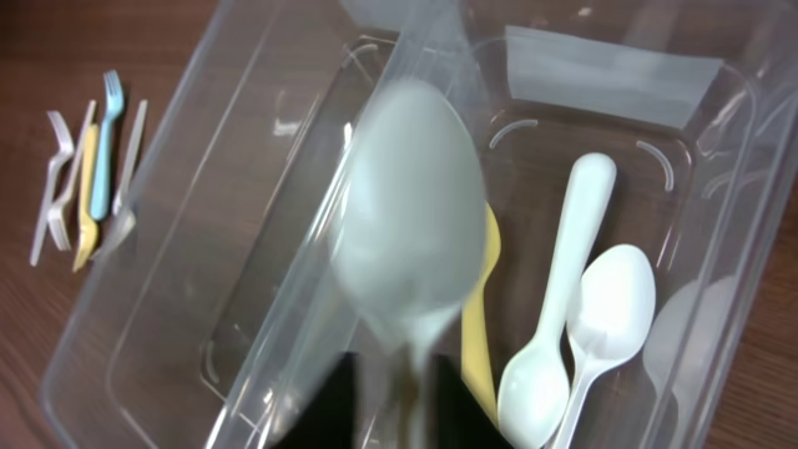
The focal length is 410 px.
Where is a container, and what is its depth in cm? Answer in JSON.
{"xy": [215, 326], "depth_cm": 31.2}
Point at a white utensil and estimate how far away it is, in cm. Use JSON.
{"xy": [611, 316], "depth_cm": 19.3}
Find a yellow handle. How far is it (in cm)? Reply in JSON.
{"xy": [90, 144], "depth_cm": 41.6}
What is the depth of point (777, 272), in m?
0.19
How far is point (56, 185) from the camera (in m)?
0.44
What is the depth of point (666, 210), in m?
0.21
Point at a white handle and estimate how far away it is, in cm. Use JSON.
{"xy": [591, 180], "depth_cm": 21.4}
